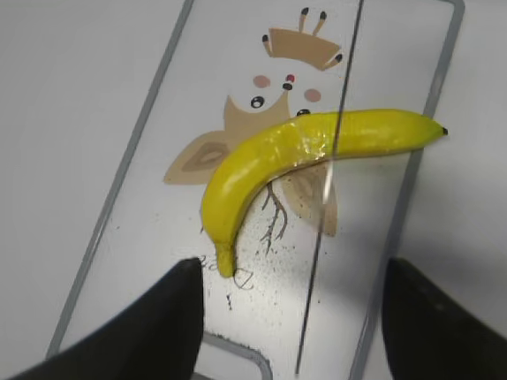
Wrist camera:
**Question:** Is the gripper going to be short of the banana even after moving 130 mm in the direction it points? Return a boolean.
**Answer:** true

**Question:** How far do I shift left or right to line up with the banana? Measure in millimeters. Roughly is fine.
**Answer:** right by 6 mm

